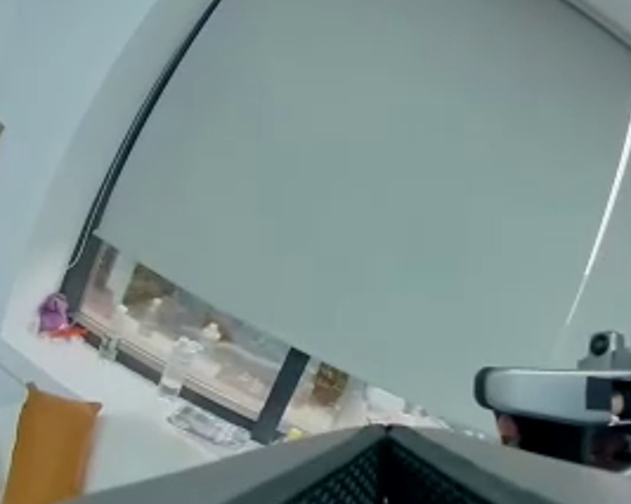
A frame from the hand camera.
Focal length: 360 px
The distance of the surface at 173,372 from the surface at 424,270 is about 937 millimetres.
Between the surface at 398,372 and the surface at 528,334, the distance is 478 millimetres.
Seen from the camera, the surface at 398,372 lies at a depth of 1126 millimetres.
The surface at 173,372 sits 1222 millimetres from the camera.
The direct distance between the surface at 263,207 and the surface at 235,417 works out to 768 millimetres.
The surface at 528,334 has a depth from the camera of 1077 millimetres.
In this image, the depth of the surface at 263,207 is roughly 1209 millimetres.
